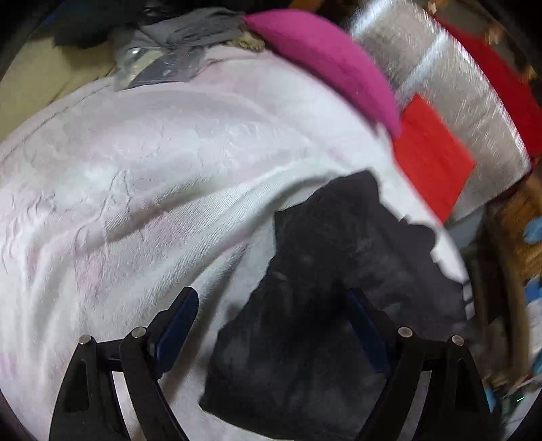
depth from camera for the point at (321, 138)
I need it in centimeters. 36.4 cm
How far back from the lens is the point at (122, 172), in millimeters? 160 mm
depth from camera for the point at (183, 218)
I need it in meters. 0.163 m
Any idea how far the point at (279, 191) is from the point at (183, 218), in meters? 0.111 m
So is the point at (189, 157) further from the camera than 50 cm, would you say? nope
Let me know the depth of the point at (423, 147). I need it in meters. 0.529 m
